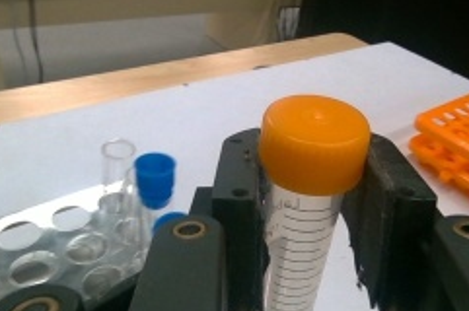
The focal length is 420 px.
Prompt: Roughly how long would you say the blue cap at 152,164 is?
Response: 2.3 centimeters or so.

